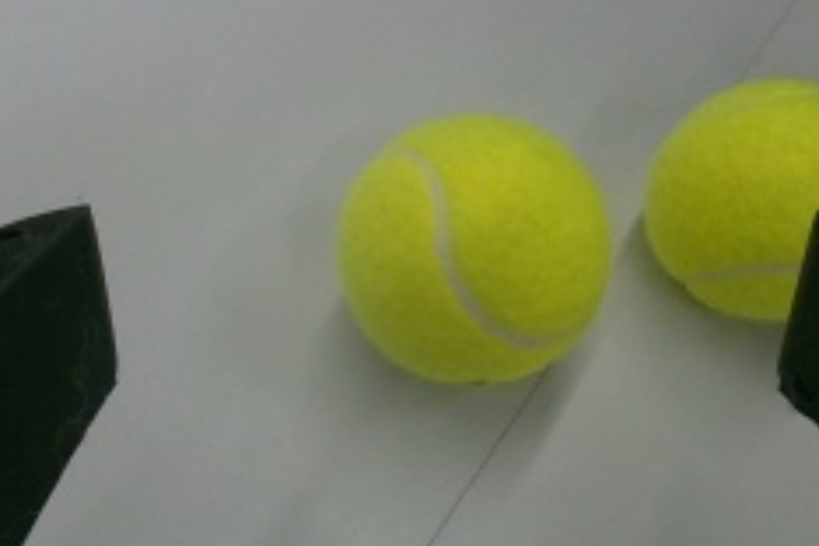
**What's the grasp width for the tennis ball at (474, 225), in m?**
Probably around 0.062 metres.

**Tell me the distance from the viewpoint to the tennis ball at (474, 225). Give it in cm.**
Depth: 16.0 centimetres.

